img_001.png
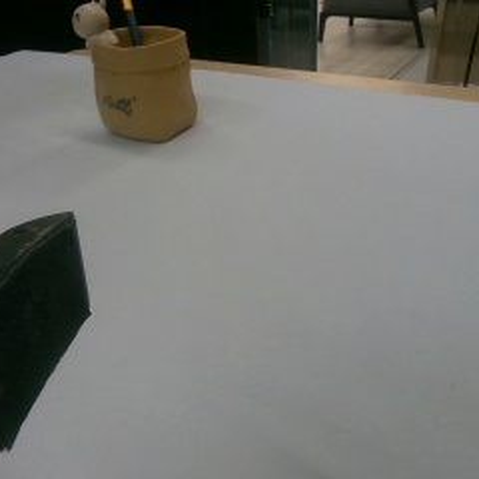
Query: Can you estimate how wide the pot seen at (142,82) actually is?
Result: My estimate is 77 millimeters.
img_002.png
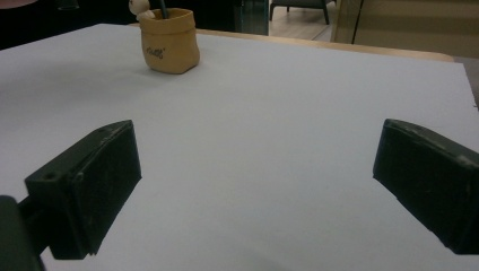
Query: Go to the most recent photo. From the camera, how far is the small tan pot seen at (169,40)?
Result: 336 millimeters.
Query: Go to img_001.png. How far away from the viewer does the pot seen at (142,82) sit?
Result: The camera is 336 millimeters from the pot seen at (142,82).
